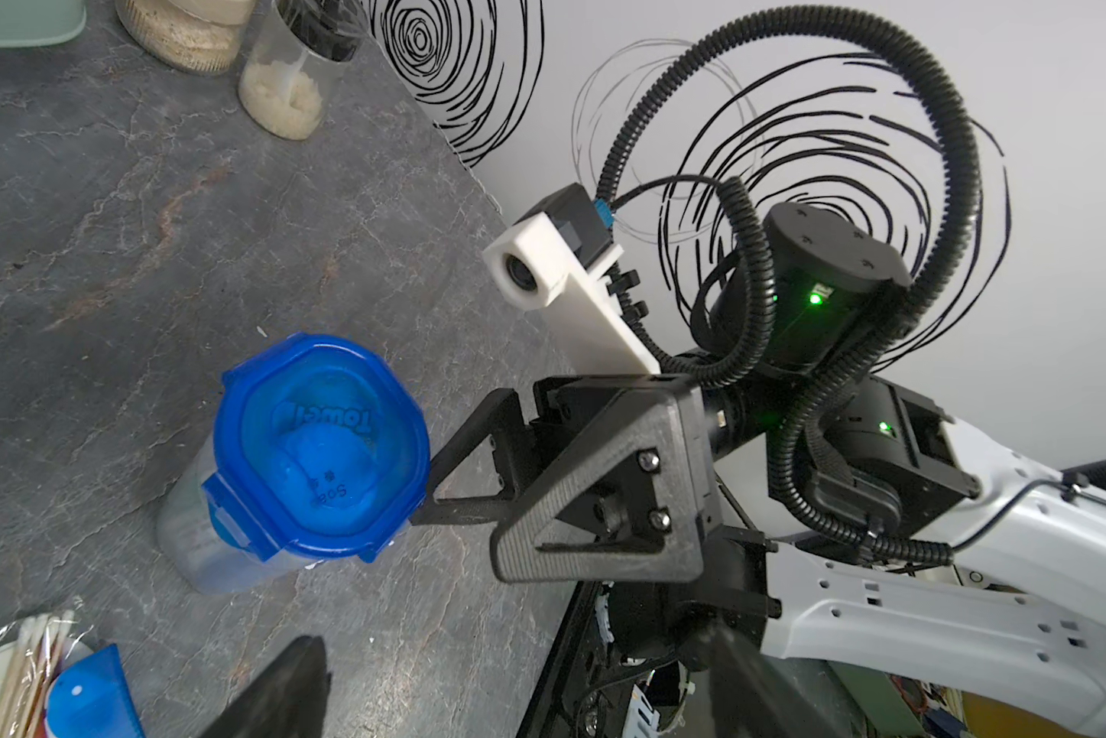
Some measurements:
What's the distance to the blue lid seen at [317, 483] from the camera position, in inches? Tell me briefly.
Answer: The depth of the blue lid seen at [317, 483] is 8 in.
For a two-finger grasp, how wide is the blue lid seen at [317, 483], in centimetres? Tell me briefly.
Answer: To fit around the blue lid seen at [317, 483], the fingers should spread 8 cm.
